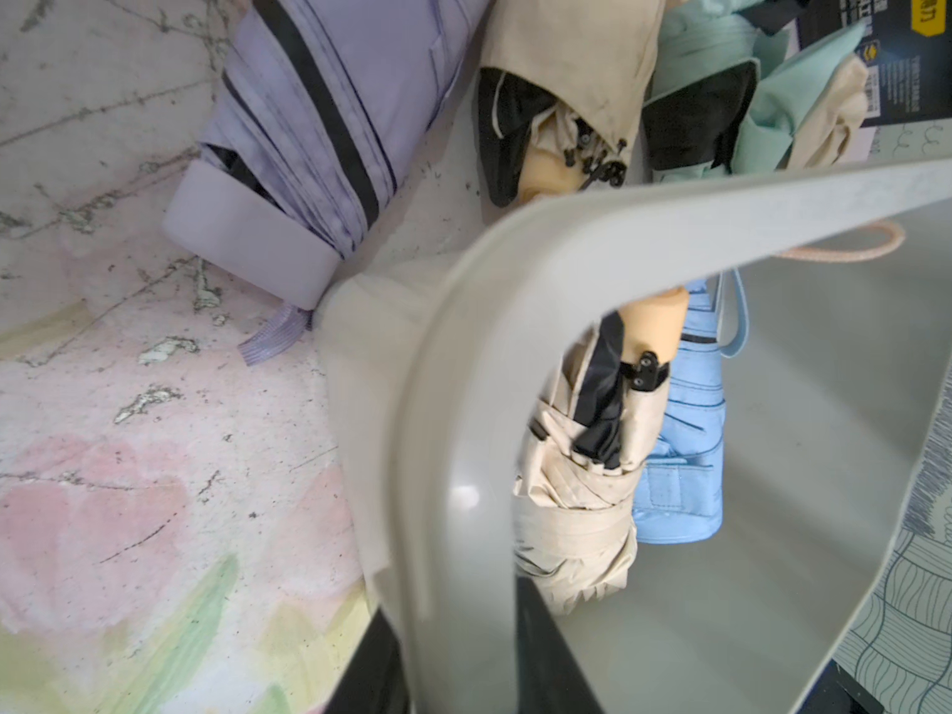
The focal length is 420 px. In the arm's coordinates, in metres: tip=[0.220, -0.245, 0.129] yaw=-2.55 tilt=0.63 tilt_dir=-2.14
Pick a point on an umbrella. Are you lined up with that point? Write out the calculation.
Umbrella: at (341, 73)
Where the gripper would land, going straight down: (316, 432)
Error right in the image ≈ 0.005 m
Error up in the image ≈ 0.122 m
Image right, in the arm's axes = (cos(yaw), sin(yaw)) = (cos(-2.55), sin(-2.55)) = (-0.830, -0.558)
Image up, in the arm's axes = (-sin(yaw), cos(yaw)) = (0.558, -0.830)
Move = error right × image right + error up × image up = 0.005 × (-0.830, -0.558) + 0.122 × (0.558, -0.830) = (0.064, -0.104) m
New position = tip + move = (0.220, -0.245) + (0.064, -0.104) = (0.284, -0.349) m
Length of the move = √(0.064² + (-0.104)²) = 0.122 m
Lined up (within 0.02 m)? 0.122 ≥ 0.02, so no
